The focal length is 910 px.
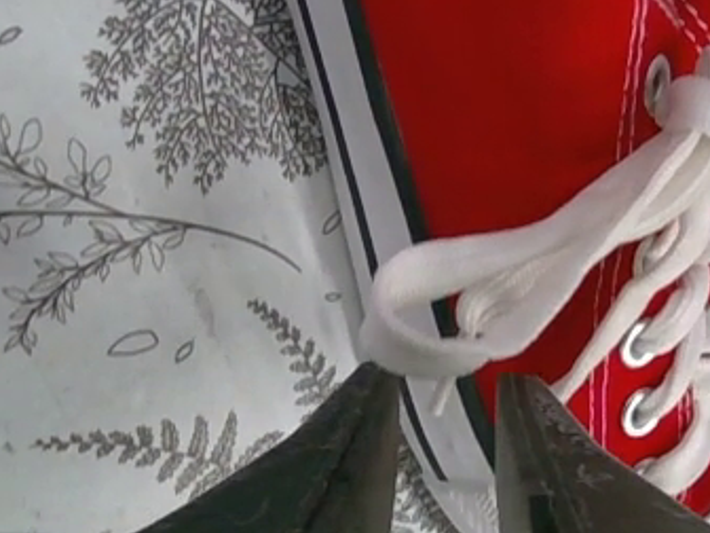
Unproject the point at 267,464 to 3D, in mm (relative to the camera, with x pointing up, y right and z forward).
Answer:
(-22, -9, 102)

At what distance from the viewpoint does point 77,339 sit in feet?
0.519

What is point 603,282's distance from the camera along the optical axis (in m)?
0.148

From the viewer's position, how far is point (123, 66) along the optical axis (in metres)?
0.155

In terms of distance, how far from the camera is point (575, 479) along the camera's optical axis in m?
0.093

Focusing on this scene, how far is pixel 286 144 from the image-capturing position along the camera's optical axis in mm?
172

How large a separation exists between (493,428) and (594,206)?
54mm

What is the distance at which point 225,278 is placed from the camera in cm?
17.0

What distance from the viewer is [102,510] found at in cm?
16.4

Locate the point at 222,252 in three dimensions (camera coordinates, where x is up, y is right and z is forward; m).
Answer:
(0.002, -0.023, 0.169)

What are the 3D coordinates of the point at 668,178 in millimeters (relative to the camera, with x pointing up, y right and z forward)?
(13, 48, 134)

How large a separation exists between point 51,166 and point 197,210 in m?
0.025

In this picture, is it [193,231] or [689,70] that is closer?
[689,70]

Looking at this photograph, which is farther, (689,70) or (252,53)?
(252,53)

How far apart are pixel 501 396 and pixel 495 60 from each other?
2.06 inches

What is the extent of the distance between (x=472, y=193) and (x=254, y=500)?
0.243 ft

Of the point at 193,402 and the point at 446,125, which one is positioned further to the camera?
the point at 193,402

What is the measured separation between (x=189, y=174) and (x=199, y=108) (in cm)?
1.2

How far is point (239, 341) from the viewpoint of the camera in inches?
6.81

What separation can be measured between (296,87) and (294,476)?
0.305 ft

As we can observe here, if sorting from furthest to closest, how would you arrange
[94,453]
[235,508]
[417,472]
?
1. [417,472]
2. [94,453]
3. [235,508]

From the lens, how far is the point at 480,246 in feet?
0.412

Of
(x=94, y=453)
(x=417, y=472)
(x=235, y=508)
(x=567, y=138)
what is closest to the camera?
(x=235, y=508)
